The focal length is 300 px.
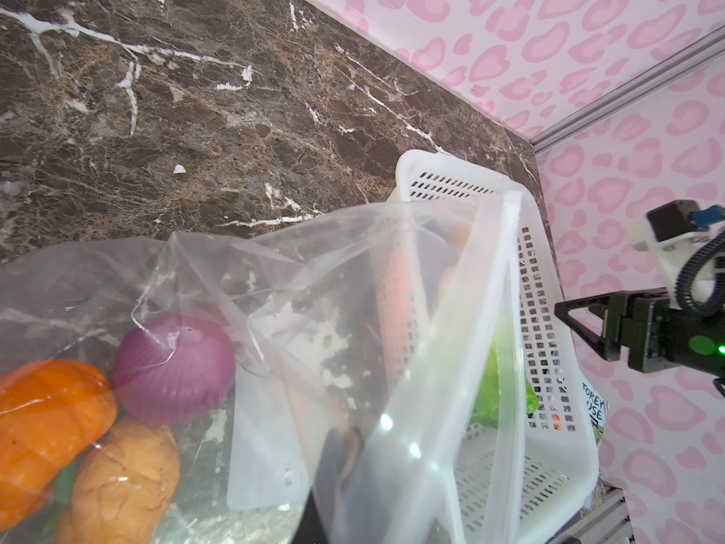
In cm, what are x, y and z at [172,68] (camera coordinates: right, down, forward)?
(-18.7, -18.7, 28.6)

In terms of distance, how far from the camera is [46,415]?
0.489ft

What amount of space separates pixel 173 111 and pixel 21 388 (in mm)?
239

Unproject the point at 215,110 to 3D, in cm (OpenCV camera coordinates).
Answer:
(-15.3, -15.5, 30.3)

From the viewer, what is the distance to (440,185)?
14.15 inches

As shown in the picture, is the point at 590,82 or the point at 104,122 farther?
the point at 590,82

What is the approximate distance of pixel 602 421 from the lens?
0.579m

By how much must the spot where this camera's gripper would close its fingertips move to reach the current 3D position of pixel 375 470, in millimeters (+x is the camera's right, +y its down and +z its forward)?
(12, 15, 14)

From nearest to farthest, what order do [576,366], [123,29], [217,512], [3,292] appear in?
[3,292] → [217,512] → [123,29] → [576,366]

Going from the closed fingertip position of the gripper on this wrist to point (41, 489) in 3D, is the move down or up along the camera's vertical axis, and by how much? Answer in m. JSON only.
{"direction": "down", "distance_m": 0.056}

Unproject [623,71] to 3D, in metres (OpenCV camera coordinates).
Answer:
(0.511, -0.368, 0.637)

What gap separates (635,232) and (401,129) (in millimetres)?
313

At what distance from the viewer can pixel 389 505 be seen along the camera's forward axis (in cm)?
9.5

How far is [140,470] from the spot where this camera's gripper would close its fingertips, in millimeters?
166

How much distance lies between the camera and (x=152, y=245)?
0.797 ft

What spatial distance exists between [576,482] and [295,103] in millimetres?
515

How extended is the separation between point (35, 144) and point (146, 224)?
0.292ft

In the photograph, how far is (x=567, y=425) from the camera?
1.295ft

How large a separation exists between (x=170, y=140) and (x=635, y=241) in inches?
18.10

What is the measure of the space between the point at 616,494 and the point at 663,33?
790 mm

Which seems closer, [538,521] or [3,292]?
[3,292]

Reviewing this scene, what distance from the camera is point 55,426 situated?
0.491ft

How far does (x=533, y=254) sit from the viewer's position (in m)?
0.435

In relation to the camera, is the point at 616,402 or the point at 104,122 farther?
the point at 616,402

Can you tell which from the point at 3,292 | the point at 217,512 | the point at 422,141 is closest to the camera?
the point at 3,292

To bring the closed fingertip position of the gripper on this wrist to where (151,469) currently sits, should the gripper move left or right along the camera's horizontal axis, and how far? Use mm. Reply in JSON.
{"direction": "left", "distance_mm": 125}

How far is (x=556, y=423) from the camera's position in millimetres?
400
